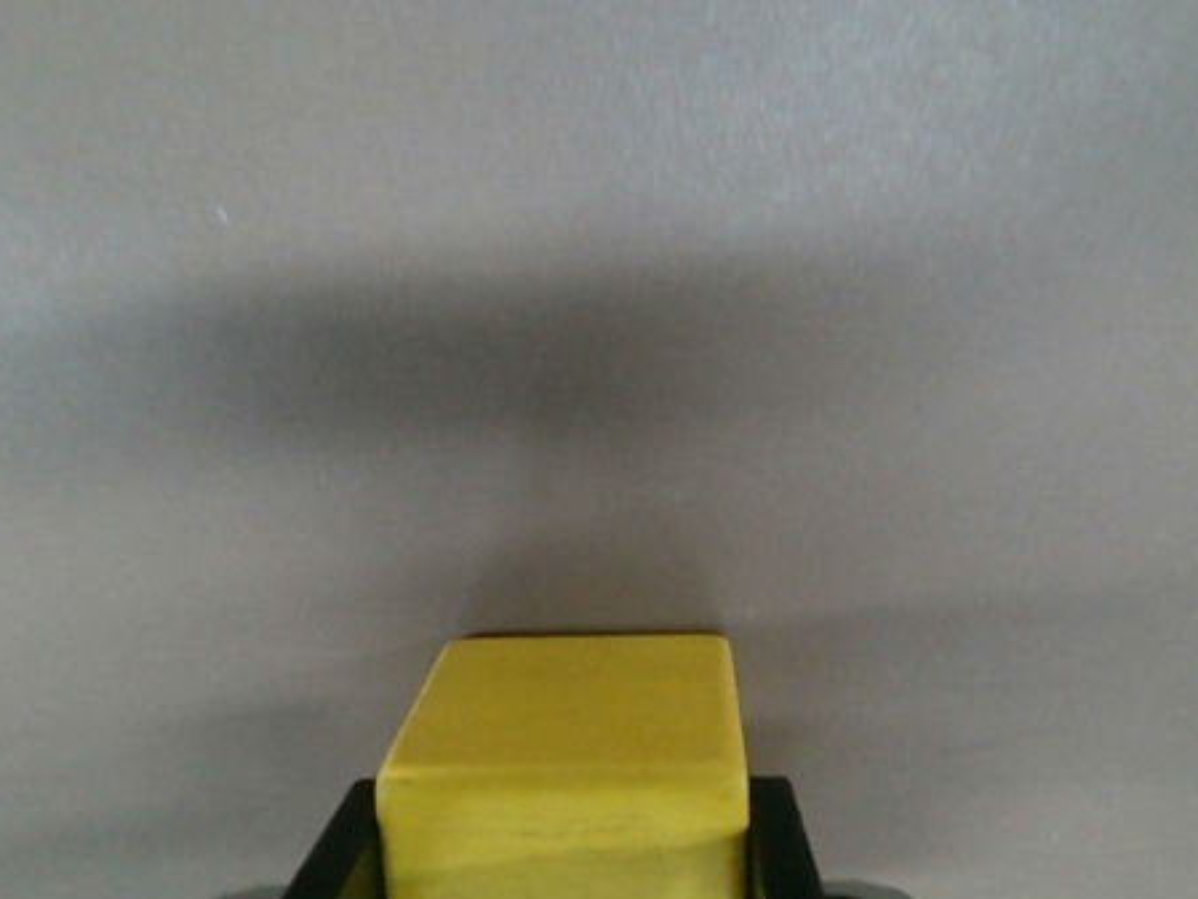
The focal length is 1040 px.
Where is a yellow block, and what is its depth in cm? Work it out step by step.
Location: (564, 809)
Edges: (386, 862), (743, 857)
Apparent size = sqrt((743 - 386)^2 + (862 - 857)^2) = 357 px
Physical size: about 4.8 cm
Depth = focal length * physical size / apparent size = 1040 * 4.8 / 357 = 14.0 cm
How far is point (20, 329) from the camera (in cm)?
17.5
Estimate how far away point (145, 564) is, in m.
0.183
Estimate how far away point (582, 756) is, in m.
0.140
